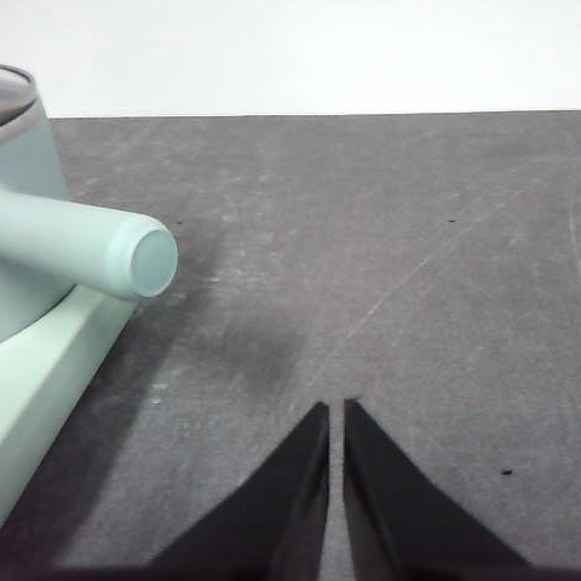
Find the distance between the long side handle and the camera. Roughly is fine. Say it as you would aloud.

eight inches

In image space from the wrist cam, does the gripper go up or down toward the long side handle?

up

Which direction, left or right, aligns the end effector with the long side handle?

left

